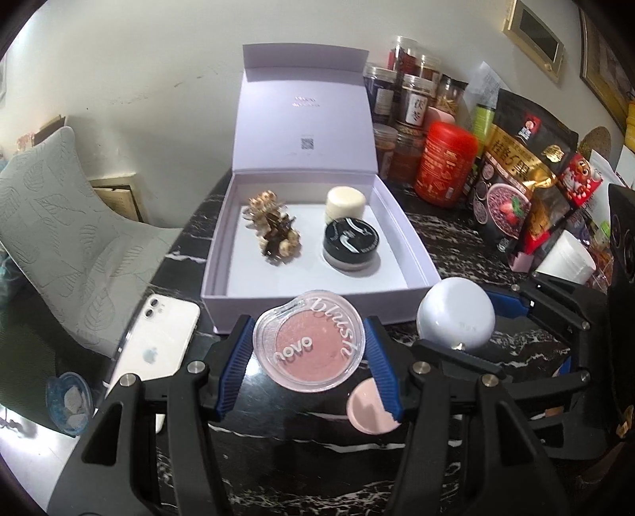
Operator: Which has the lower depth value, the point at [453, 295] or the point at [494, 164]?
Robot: point at [453, 295]
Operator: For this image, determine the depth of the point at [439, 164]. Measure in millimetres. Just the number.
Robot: 372
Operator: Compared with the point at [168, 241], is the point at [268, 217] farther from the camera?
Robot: no
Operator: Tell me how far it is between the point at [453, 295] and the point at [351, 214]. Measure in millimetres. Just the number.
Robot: 215
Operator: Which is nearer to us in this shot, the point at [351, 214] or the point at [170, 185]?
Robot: point at [351, 214]
